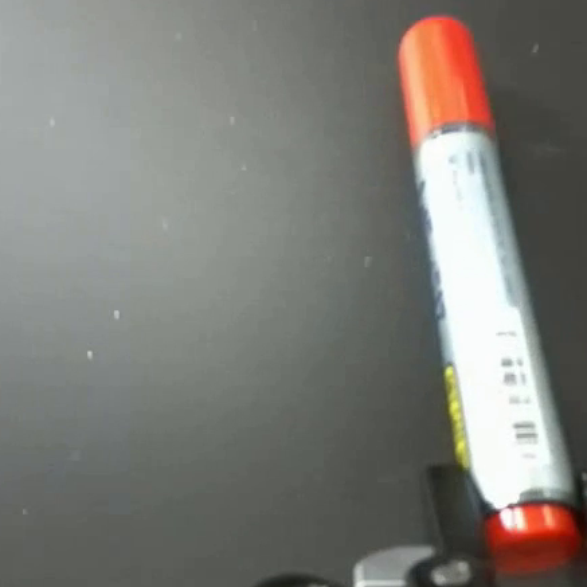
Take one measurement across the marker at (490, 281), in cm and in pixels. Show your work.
True size ~ 1.7 cm
Edges: (434, 295), (524, 274)
Size in pixels = sqrt((524 - 434)**2 + (295 - 274)**2) = 92 px
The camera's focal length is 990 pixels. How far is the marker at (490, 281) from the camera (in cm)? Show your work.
Depth = focal length * true size / size in pixels = 990 * 1.7 / 92 = 18.3 cm
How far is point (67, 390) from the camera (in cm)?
22.7
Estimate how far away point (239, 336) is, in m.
0.228
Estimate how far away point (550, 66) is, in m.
0.234
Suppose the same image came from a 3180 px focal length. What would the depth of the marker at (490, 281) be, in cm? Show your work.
Depth = focal length * true size / size in pixels = 3180 * 1.7 / 92 = 58.8 cm
